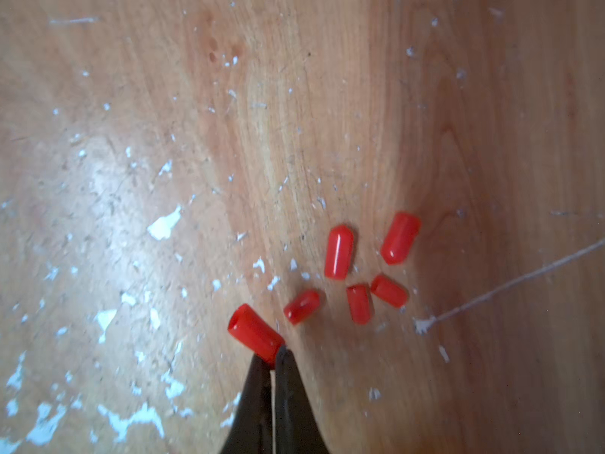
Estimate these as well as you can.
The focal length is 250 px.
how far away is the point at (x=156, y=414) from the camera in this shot About 12.7 cm.
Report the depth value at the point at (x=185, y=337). Around 12.6 cm.
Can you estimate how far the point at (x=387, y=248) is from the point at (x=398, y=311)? Close to 3.4 cm.
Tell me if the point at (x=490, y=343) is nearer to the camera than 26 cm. Yes
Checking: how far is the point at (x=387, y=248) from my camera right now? Somewhere near 13.2 cm.
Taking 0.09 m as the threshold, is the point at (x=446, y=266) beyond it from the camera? Yes
